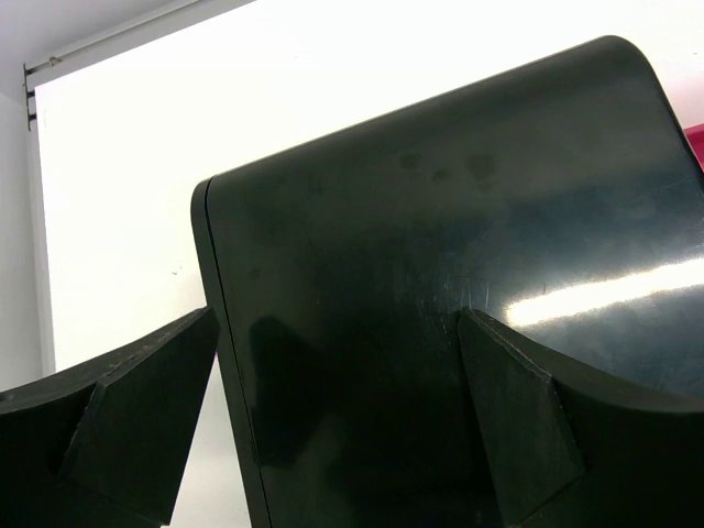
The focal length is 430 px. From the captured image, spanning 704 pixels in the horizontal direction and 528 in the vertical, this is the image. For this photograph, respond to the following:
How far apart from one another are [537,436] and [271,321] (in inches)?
4.35

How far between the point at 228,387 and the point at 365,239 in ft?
0.264

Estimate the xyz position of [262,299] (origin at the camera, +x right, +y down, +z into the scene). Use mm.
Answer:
(-38, 14, 174)

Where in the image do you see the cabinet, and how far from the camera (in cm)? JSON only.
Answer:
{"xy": [440, 253], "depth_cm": 16.3}

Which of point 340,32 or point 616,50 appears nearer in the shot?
point 616,50

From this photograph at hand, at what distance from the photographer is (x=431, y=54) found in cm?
37.0

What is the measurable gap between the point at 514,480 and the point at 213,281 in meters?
0.133

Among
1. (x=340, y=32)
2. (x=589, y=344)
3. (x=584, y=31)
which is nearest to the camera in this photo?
(x=589, y=344)

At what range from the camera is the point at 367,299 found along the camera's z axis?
0.542 feet

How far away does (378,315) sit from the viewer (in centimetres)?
16.3

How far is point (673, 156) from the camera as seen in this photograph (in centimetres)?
15.2

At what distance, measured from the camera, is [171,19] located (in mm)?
449

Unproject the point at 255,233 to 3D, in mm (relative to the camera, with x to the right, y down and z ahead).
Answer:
(-42, -13, 180)

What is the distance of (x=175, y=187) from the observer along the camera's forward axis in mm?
404

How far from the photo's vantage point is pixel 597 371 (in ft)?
0.297

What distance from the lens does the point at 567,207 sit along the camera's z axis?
156mm

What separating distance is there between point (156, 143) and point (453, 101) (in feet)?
1.114

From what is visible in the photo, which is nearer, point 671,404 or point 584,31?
point 671,404
